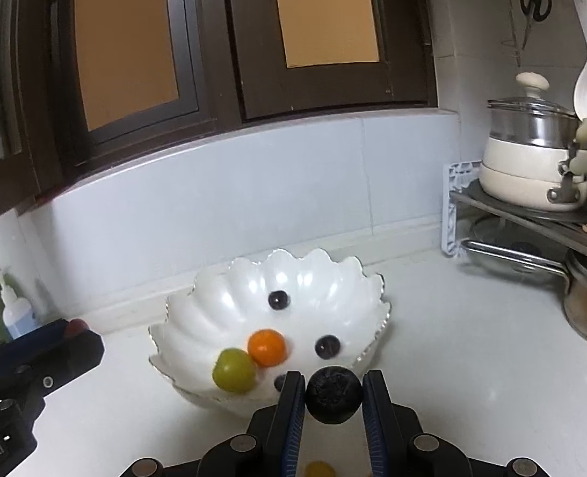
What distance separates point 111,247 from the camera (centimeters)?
Close to 47.4 centimeters.
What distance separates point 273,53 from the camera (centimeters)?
Close to 48.3 centimeters.
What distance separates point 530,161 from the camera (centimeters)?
Close to 33.5 centimeters.
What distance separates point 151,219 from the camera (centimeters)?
Close to 47.6 centimeters.
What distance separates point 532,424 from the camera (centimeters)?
Close to 21.3 centimeters.
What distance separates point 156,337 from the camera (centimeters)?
Close to 35.5 centimeters.
